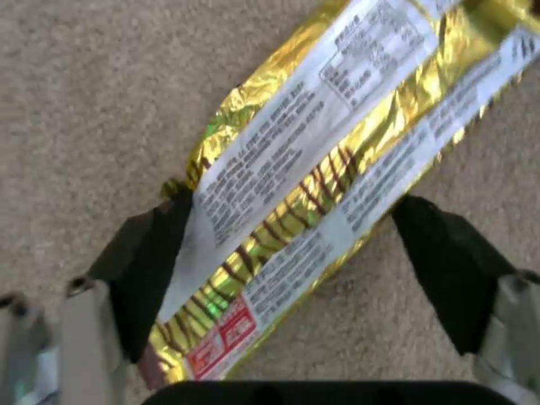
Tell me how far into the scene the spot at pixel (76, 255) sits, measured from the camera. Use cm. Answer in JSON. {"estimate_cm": 11.7}
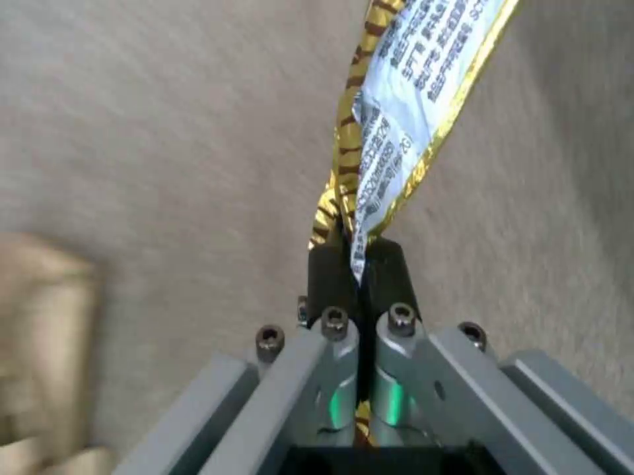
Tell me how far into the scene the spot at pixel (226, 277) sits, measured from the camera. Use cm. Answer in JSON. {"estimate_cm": 23.5}
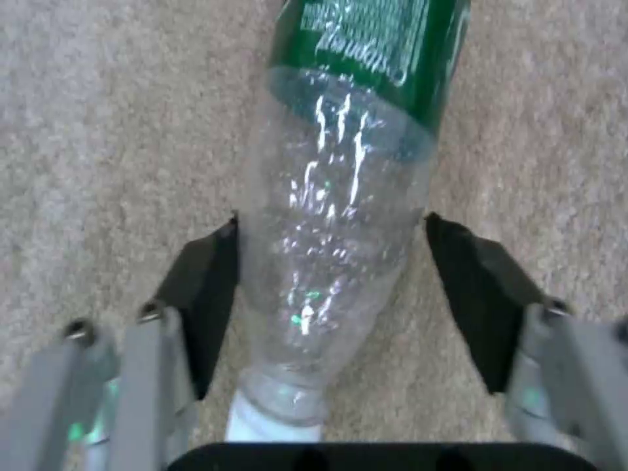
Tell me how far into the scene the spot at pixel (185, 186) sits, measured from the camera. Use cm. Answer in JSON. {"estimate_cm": 13.8}
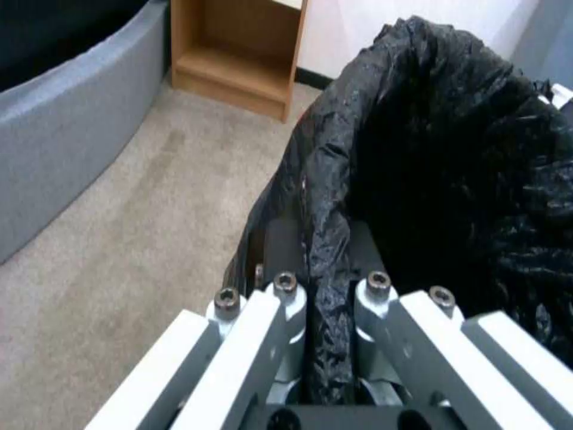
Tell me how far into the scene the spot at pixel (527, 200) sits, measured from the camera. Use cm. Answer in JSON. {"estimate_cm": 18.8}
